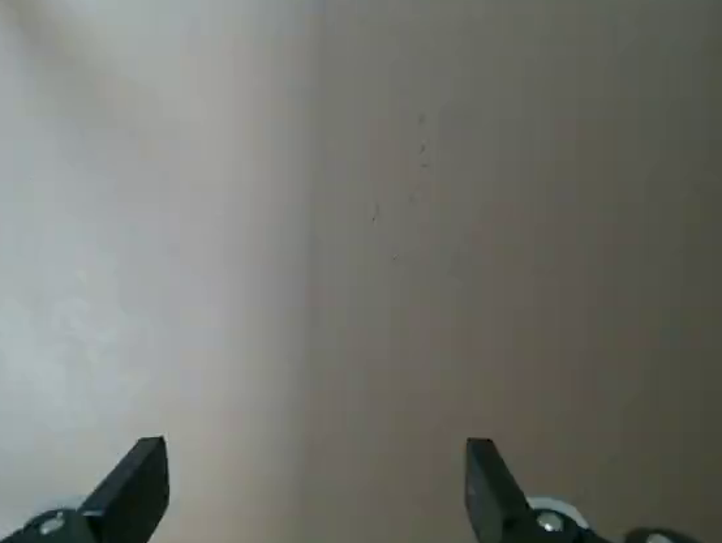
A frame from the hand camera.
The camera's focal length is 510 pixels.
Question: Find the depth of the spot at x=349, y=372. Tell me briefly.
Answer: 63.7 cm.

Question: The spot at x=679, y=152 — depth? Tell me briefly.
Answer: Around 61.2 cm.

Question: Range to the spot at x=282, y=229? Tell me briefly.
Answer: Somewhere near 62.1 cm.

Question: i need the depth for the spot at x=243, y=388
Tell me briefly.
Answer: Its depth is about 63.9 cm.

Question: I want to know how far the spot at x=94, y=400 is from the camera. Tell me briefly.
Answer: Maybe 64.1 cm.

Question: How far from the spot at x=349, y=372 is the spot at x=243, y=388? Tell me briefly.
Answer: My estimate is 13.8 cm.

